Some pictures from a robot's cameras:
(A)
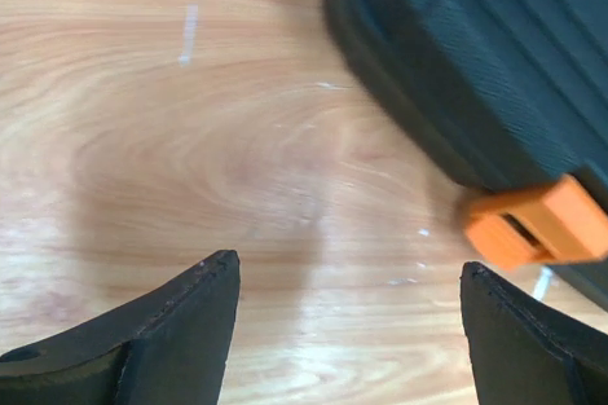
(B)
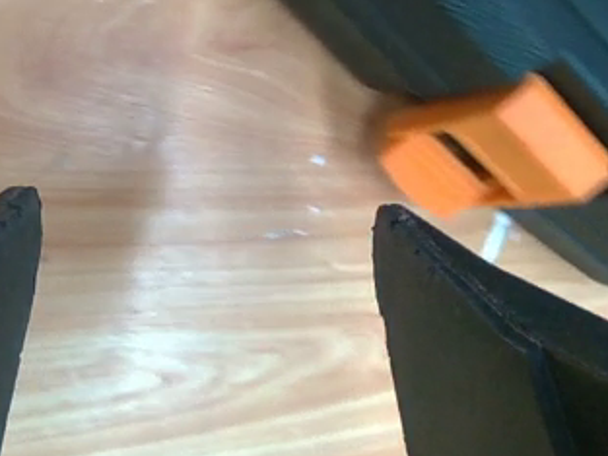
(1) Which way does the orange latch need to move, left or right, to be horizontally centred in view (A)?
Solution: left
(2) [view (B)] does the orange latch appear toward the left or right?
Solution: right
